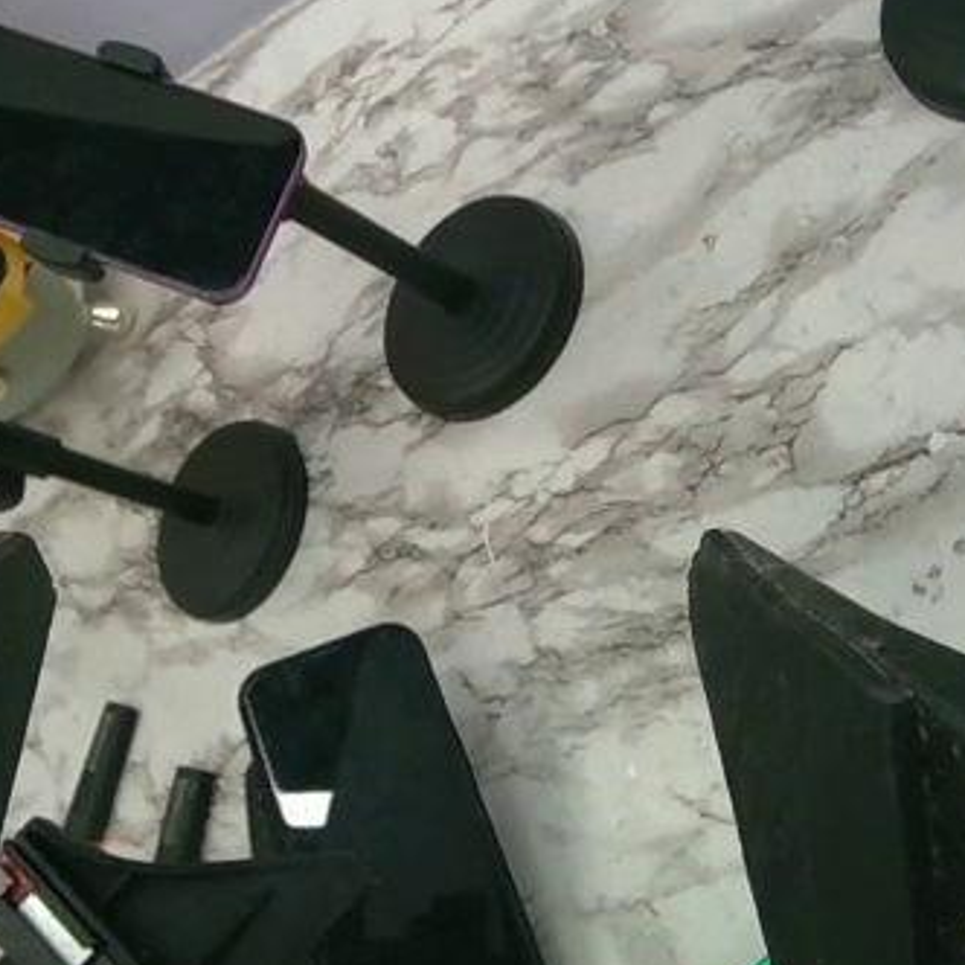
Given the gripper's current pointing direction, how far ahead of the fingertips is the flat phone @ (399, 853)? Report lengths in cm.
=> Approx. 6.3 cm.
